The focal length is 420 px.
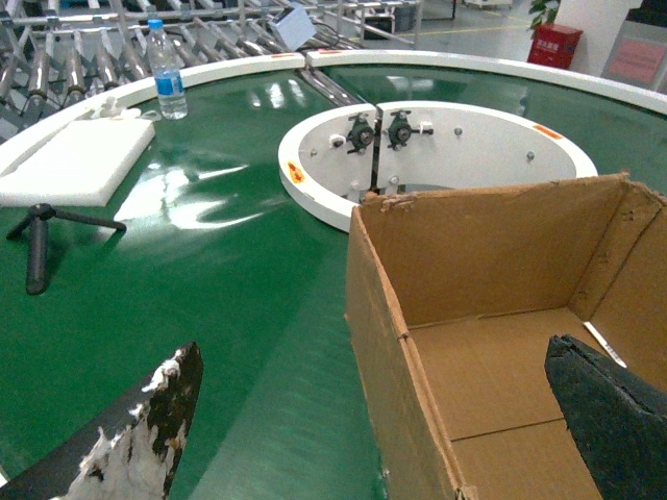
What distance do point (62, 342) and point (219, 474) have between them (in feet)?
0.899

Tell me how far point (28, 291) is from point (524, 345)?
65.4 cm

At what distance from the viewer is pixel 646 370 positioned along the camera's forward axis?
463 millimetres

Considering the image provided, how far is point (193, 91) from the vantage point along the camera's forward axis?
1.200 m

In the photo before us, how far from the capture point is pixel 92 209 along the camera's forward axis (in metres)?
0.730

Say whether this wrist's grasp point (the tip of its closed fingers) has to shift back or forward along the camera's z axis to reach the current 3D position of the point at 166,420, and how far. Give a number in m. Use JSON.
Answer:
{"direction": "back", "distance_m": 0.019}

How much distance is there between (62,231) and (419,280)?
58.2 cm

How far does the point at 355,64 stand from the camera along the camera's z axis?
145.4 centimetres

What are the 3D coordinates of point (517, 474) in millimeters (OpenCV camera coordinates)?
(165, 204, 395)

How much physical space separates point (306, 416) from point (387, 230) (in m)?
0.209

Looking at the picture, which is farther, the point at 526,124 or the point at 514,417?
the point at 526,124

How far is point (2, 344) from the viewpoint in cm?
50.2

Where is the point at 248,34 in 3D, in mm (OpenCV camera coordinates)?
(-433, -1031, 1920)

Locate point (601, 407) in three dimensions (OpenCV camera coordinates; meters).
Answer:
(0.052, 0.030, 0.085)

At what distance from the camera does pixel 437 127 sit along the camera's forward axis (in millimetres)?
1086

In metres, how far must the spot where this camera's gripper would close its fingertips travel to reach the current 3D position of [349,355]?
0.411

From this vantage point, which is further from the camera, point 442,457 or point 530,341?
point 530,341

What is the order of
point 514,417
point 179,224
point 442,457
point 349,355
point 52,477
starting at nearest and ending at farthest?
point 52,477 → point 442,457 → point 514,417 → point 349,355 → point 179,224

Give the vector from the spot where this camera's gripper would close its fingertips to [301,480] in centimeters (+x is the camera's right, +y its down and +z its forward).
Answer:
(-4.7, 18.3, 28.7)

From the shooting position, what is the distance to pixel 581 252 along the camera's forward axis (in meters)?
0.498

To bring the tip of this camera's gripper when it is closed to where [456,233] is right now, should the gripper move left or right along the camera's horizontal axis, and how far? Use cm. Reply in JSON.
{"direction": "right", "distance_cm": 11.0}

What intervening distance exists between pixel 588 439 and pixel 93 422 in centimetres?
10.1

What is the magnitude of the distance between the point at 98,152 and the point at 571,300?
2.844 feet

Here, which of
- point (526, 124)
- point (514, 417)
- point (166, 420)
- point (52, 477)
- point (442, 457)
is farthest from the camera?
point (526, 124)

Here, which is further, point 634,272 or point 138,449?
point 634,272

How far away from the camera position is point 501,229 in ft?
1.471

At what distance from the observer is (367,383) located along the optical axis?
43.2 centimetres
